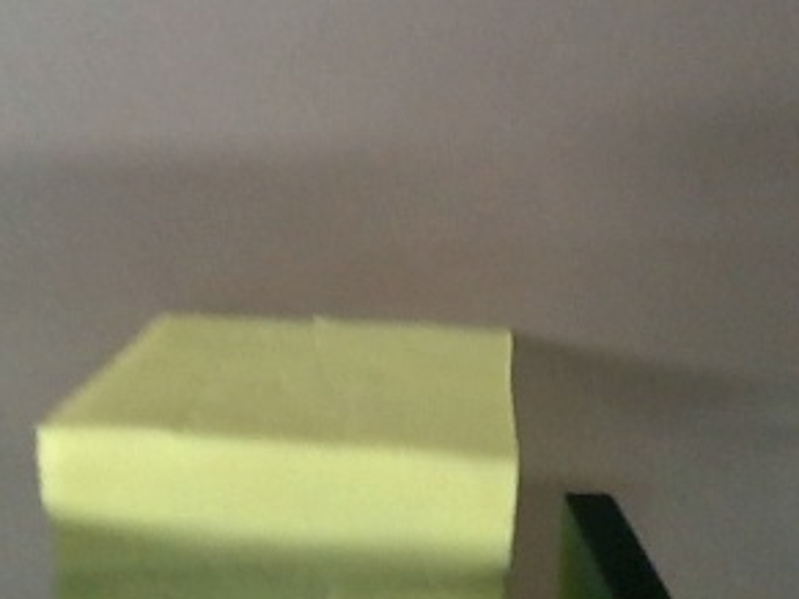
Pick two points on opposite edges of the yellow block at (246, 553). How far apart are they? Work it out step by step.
Actual size ≈ 6.0 cm
Opposite edges: (56, 553), (509, 553)
Apparent size = 509 − 56 = 453 px
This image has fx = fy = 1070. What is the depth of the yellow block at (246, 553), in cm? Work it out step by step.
Depth = focal length × actual size / apparent size = 1070 × 6.0 / 453 = 14.2 cm
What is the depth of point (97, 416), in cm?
14.5
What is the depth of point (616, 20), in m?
0.18
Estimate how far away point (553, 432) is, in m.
0.19
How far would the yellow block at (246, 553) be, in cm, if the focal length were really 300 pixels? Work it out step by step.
Depth = focal length × actual size / apparent size = 300 × 6.0 / 453 = 4.0 cm
